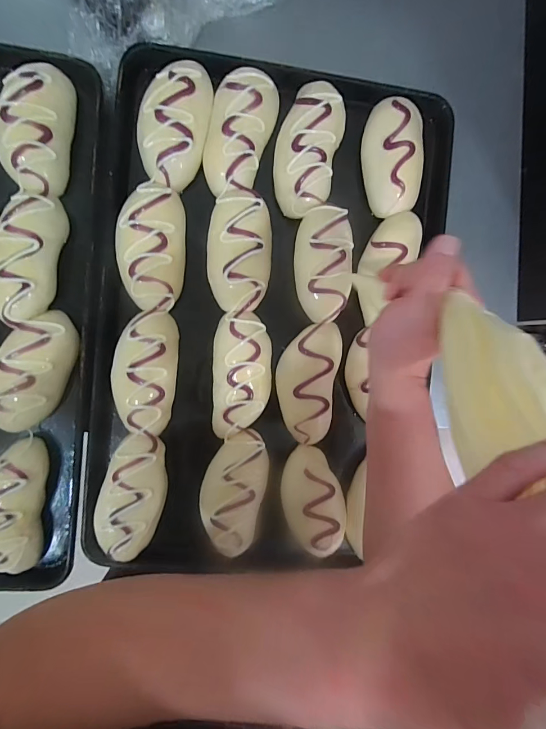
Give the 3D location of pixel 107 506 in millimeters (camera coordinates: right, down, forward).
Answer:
(-185, 158, 424)

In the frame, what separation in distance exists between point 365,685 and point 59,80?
57.1 centimetres

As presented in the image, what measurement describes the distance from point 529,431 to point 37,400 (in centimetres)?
44.8

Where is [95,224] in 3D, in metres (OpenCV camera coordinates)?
(-0.199, -0.157, 0.418)

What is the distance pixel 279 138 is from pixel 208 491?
0.43 metres

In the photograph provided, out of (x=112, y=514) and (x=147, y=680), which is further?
(x=112, y=514)

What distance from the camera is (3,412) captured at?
41.4 centimetres

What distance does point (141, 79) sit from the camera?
1.372 ft

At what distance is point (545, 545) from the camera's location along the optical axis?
0.15 meters

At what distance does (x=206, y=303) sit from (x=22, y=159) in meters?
0.24

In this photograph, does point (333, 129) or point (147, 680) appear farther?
point (333, 129)

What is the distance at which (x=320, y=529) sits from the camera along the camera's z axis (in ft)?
1.48

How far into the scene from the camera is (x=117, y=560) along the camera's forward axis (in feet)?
1.43

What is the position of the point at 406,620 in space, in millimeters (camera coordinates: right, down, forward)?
(54, 103, 155)

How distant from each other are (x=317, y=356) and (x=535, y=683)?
34.7 cm

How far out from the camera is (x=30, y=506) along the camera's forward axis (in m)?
0.42

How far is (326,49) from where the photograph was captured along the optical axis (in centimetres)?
55.0

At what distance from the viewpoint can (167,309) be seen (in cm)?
44.2

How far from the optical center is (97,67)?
0.41m

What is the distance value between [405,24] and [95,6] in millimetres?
420
